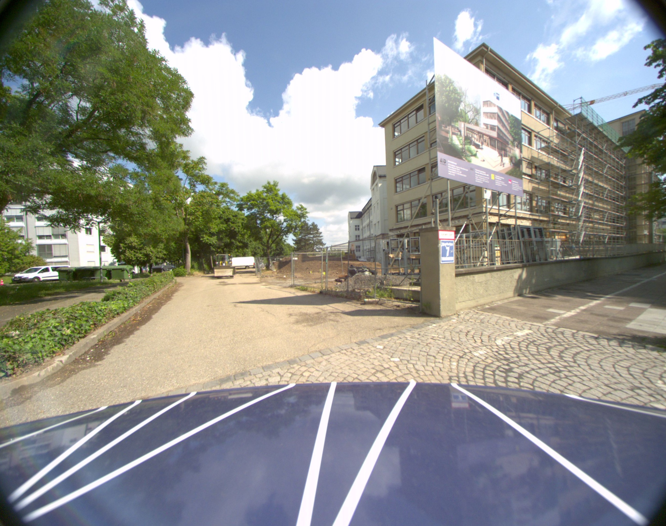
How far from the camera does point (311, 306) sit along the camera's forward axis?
7.68m

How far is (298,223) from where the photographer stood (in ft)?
94.0

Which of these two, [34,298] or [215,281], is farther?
[215,281]

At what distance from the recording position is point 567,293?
25.4 ft

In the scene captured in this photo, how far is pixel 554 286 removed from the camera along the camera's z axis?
27.7ft

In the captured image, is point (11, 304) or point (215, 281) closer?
point (11, 304)

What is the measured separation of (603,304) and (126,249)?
4663cm

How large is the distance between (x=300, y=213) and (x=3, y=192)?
25955mm

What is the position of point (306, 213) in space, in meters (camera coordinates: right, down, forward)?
(-3.64, -6.88, 30.62)

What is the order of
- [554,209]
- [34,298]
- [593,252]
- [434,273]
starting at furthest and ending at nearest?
[554,209] → [593,252] → [34,298] → [434,273]

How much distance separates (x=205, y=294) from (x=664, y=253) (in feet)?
132

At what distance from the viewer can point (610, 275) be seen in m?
12.4

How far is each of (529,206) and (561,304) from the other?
101 feet

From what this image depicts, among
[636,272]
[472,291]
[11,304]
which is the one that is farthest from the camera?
[636,272]

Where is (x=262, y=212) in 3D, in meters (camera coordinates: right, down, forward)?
(-8.95, -6.61, 29.23)

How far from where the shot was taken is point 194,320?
6213mm

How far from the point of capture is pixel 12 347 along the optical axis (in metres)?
3.11

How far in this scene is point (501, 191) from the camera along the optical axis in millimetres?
7531

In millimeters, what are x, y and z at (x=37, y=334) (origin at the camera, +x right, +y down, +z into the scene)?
(-4303, 989, 3389)

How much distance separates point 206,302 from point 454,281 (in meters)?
8.77

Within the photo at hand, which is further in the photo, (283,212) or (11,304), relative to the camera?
(283,212)

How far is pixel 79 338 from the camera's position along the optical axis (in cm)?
390

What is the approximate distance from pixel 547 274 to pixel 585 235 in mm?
41183
